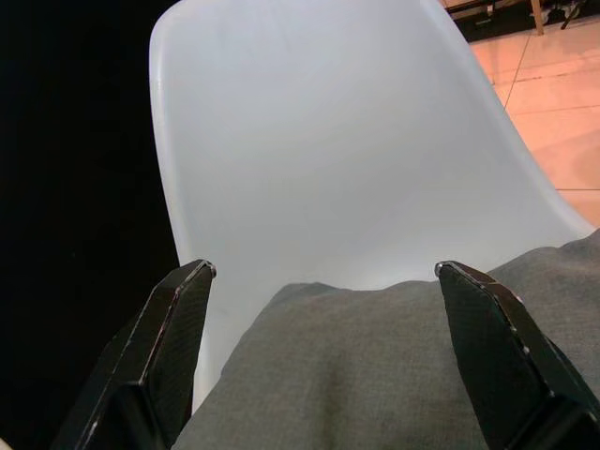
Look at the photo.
the spot at [320, 55] depth estimate	34.4 cm
the spot at [311, 406] / the spot at [407, 17] distance	33.2 cm
real distance the spot at [320, 55] to the spot at [337, 326]	24.3 cm
direct distance the spot at [577, 341]–the spot at [404, 377]	7.9 cm
deeper object, the spot at [311, 406] vs the spot at [577, 341]	the spot at [311, 406]
nearest pick (the spot at [404, 377], the spot at [491, 89])	the spot at [404, 377]
the spot at [337, 326] camera range	23.8 cm
